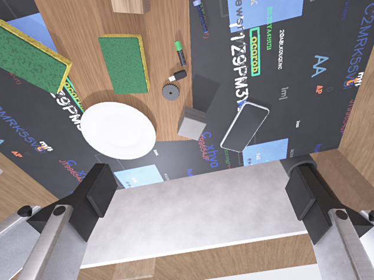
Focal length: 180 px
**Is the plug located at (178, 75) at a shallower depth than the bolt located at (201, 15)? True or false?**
False.

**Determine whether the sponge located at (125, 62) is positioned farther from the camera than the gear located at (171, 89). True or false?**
False.

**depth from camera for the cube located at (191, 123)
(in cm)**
39.8 cm.

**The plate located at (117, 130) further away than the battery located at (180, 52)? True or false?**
True.

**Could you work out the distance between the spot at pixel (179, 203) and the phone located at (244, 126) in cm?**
44.7 cm.

